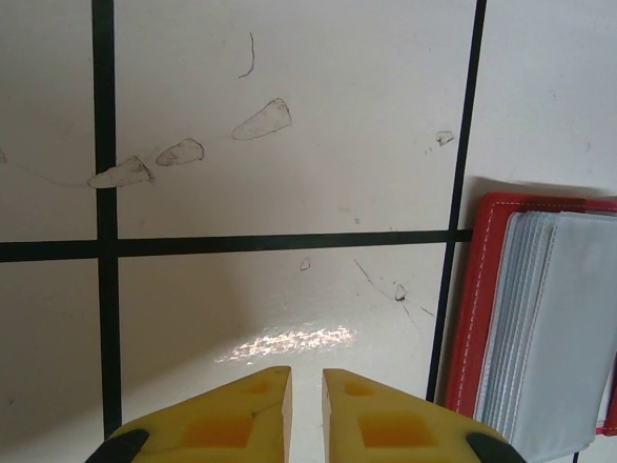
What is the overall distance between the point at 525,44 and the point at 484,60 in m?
0.018

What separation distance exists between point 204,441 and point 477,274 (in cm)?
9.6

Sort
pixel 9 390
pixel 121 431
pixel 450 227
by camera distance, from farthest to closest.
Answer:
1. pixel 450 227
2. pixel 9 390
3. pixel 121 431

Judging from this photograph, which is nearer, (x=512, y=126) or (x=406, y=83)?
(x=406, y=83)

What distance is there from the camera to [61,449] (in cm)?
9.1

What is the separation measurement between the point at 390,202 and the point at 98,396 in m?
0.089

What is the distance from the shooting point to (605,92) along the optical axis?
0.508ft

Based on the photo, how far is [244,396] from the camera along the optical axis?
76 mm

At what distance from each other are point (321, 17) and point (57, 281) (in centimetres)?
8.4

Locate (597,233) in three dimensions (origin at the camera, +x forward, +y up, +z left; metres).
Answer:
(0.145, -0.001, -0.100)

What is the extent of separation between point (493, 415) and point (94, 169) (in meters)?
0.145

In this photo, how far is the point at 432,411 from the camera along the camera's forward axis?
0.070 meters

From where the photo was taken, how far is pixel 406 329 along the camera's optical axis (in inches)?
5.18

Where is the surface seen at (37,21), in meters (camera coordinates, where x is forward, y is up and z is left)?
(0.075, 0.039, 0.050)

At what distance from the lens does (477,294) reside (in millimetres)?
133

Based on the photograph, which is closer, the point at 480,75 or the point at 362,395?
the point at 362,395

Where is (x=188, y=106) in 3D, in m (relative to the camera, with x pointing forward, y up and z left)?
(0.090, 0.027, 0.026)

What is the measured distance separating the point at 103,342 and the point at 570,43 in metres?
0.168

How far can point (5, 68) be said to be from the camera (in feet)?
0.244

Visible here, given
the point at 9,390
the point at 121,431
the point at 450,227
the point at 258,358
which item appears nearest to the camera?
the point at 121,431

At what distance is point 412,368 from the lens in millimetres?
136

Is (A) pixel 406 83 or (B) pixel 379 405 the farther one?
(A) pixel 406 83

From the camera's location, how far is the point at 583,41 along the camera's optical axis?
14.4cm
